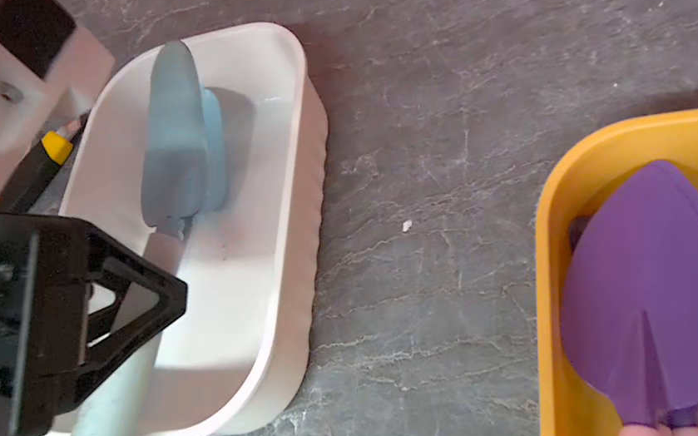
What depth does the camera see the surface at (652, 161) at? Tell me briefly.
The camera sees the surface at (652, 161) at a depth of 10.1 inches.
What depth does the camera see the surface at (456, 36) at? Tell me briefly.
The camera sees the surface at (456, 36) at a depth of 15.4 inches.
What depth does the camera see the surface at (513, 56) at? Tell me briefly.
The camera sees the surface at (513, 56) at a depth of 14.5 inches.
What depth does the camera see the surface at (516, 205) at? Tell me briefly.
The camera sees the surface at (516, 205) at a depth of 12.7 inches.
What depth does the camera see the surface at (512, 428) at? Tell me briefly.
The camera sees the surface at (512, 428) at a depth of 10.9 inches.
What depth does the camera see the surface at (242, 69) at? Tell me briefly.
The camera sees the surface at (242, 69) at a depth of 16.1 inches.
